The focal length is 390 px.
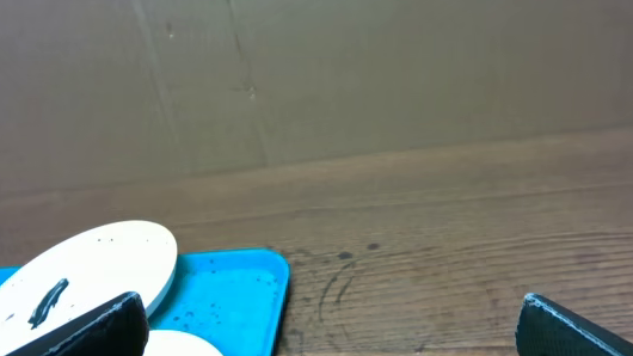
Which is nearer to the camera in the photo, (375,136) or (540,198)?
(540,198)

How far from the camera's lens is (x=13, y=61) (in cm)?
61.9

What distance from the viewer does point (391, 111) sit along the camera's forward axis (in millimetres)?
589

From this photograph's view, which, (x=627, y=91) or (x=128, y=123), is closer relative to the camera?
(x=627, y=91)

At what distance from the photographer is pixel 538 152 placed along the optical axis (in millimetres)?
533

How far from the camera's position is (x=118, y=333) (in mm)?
85

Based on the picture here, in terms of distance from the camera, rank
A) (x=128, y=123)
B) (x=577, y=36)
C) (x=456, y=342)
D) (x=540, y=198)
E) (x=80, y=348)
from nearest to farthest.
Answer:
(x=80, y=348) → (x=456, y=342) → (x=540, y=198) → (x=577, y=36) → (x=128, y=123)

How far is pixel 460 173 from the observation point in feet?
1.695

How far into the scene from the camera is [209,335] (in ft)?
1.111

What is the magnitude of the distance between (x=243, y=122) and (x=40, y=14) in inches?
13.11

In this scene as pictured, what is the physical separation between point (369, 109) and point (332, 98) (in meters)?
0.059

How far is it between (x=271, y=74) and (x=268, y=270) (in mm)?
312

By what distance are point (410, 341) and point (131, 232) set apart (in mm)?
335

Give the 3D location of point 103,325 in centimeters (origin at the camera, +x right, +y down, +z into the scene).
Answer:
(-4.3, 3.0, 8.0)

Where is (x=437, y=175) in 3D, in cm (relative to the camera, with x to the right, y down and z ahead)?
(16.6, -0.4, 52.5)

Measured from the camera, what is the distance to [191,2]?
0.548 m

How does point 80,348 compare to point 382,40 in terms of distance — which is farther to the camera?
point 382,40

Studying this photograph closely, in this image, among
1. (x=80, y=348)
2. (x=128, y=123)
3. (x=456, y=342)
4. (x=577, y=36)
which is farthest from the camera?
(x=128, y=123)

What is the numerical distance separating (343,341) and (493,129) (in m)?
0.423

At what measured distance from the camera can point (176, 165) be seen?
67.4 centimetres

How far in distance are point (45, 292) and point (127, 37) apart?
36.9cm

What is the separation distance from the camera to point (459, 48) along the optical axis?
535mm

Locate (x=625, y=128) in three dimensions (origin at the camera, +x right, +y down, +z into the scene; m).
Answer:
(0.456, -0.073, 0.549)
